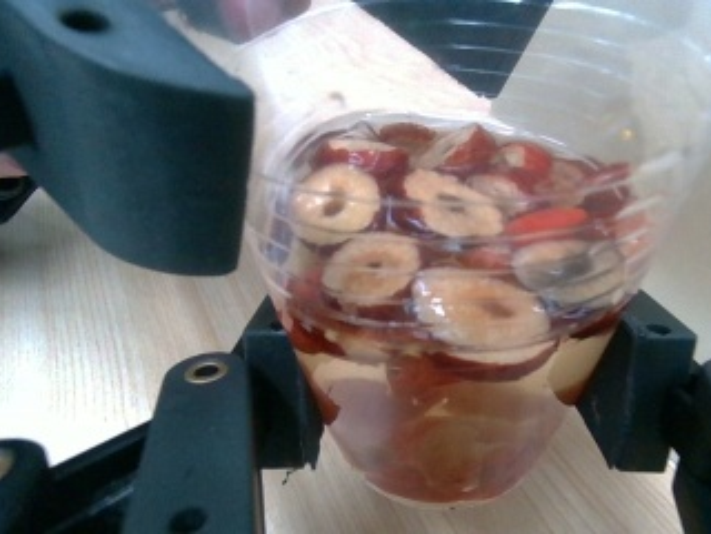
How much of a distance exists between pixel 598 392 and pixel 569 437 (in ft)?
0.23

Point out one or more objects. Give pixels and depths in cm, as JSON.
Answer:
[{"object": "cup", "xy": [449, 301], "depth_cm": 6.3}]

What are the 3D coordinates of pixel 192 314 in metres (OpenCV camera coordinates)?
(-0.060, 0.018, 0.186)

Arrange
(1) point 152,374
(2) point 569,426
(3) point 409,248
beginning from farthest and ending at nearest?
(1) point 152,374 > (2) point 569,426 > (3) point 409,248

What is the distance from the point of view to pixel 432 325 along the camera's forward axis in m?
0.06

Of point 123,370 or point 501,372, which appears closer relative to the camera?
point 501,372

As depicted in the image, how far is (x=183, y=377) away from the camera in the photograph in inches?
2.80

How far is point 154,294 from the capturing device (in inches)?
7.68

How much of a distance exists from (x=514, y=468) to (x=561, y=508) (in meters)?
0.06

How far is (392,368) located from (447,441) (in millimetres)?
17

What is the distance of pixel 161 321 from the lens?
0.18 m

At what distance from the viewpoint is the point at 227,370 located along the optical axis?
73 millimetres

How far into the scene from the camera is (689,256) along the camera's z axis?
19.0 centimetres

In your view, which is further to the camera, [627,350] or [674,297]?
[674,297]

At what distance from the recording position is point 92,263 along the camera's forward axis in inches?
8.27

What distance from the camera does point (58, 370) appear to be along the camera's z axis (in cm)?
17.2

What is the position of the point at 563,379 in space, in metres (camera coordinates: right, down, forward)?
(0.032, 0.017, 0.072)
